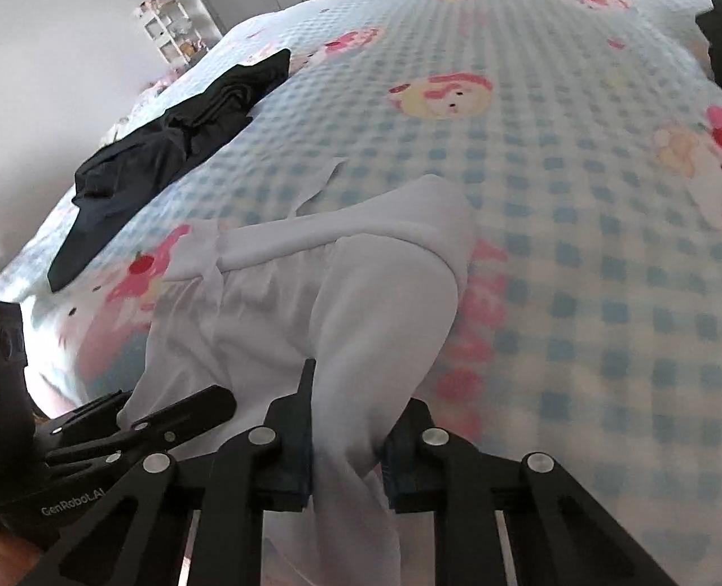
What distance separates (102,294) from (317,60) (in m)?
0.520

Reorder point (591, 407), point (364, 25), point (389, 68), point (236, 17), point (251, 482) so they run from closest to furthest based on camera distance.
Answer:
point (251, 482)
point (591, 407)
point (389, 68)
point (364, 25)
point (236, 17)

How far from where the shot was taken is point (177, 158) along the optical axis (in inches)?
16.18

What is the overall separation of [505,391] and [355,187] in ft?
0.593

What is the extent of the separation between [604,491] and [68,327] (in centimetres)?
38.2

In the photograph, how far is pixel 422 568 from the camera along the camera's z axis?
0.110 meters

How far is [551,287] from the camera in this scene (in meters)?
0.161

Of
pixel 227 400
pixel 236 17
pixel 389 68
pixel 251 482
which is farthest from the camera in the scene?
pixel 236 17

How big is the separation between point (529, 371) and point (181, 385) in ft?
0.583

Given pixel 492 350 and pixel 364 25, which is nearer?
pixel 492 350

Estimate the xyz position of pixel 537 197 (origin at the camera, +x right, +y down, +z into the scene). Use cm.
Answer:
(11.3, -5.9, 19.4)

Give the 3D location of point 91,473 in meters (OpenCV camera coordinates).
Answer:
(-0.093, 0.065, 0.081)

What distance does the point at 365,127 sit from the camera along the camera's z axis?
1.020ft

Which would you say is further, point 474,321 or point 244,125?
point 244,125

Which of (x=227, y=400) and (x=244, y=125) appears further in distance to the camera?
(x=244, y=125)

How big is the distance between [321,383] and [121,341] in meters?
0.191

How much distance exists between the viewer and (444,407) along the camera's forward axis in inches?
5.83

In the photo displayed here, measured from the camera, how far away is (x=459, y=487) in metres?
0.063

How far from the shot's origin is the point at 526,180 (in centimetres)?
20.5

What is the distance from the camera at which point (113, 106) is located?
5.334 feet

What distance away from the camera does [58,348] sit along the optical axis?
0.719 ft

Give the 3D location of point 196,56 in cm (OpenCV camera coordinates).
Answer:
(-121.4, -177.0, 192.1)

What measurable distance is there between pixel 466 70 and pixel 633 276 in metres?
0.308
